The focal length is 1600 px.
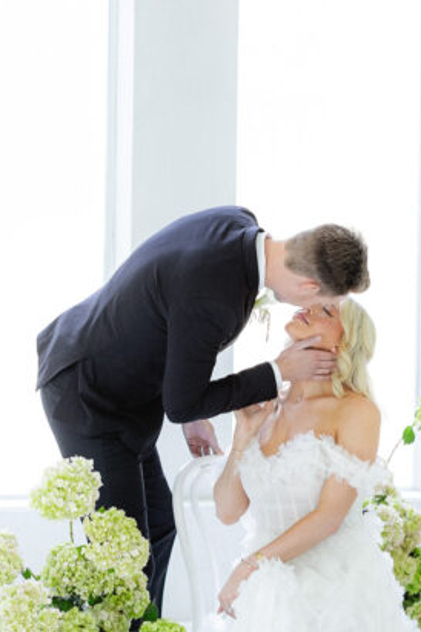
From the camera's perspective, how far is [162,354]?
4.02 meters

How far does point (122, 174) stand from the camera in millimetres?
5953

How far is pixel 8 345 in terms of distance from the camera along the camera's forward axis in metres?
5.93

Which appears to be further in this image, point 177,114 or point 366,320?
point 177,114

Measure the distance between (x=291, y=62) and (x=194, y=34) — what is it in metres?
0.57

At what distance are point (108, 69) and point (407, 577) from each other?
239 centimetres

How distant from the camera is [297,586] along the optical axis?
372cm

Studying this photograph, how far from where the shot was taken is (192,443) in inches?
158

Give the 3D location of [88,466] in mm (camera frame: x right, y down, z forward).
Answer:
(-285, 351, 3738)

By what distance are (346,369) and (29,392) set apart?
91.7 inches

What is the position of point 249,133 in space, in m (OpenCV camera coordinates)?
(0.15, -0.72, 6.31)

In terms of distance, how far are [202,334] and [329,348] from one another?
323mm

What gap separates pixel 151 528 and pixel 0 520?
1460 mm

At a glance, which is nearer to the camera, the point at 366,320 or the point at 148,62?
the point at 366,320

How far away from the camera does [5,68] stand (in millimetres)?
5902

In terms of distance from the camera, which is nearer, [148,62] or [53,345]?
[53,345]

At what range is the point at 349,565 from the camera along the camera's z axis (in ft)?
12.5

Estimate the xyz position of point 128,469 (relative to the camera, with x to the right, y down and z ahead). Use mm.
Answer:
(-213, 397, 4147)

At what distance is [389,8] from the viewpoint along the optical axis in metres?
6.54

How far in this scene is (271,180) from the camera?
6.35m

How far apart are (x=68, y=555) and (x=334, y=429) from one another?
0.70 meters
